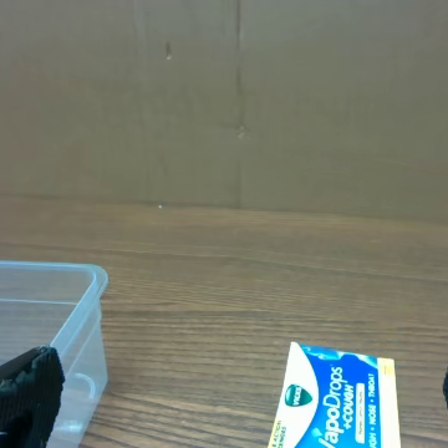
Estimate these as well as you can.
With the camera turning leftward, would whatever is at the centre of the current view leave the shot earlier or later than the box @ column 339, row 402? later
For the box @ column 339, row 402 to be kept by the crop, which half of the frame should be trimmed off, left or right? left
